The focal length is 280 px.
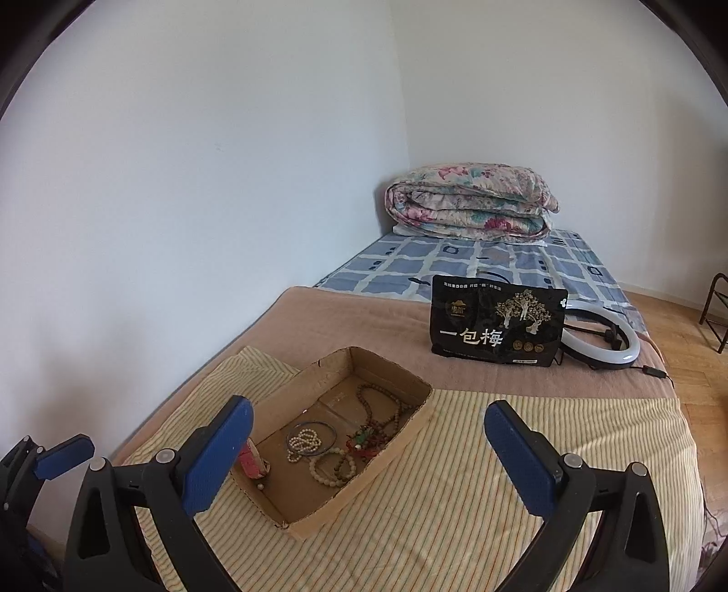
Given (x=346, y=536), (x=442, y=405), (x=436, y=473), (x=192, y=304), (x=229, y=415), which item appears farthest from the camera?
(x=192, y=304)

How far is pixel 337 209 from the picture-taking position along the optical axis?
36.16 inches

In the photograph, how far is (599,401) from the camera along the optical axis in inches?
12.66

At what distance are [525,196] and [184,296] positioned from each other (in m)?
1.143

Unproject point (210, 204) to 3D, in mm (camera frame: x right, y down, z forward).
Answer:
(-327, -235, 488)

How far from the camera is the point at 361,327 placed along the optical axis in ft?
1.976

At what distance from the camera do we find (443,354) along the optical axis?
0.496 metres

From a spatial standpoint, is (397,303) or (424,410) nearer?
(424,410)

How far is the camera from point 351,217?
100.4 centimetres

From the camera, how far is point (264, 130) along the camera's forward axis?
0.556 m

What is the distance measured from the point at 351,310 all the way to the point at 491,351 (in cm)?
33.6

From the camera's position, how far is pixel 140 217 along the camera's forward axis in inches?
13.84

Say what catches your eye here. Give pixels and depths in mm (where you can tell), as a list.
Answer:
- thin dark bangle (312, 437)
- brown bead necklace (387, 410)
- shallow cardboard box (401, 432): 296 mm
- white ring light (605, 341)
- folded floral quilt (469, 205): 1039 mm
- black snack bag (496, 325): 435 mm

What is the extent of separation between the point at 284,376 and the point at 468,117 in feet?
5.101

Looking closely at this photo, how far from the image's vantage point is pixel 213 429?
83 millimetres

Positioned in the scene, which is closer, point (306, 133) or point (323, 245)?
point (306, 133)

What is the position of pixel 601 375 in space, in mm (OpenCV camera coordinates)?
(436, 109, 373)

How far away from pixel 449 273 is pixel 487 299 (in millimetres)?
396
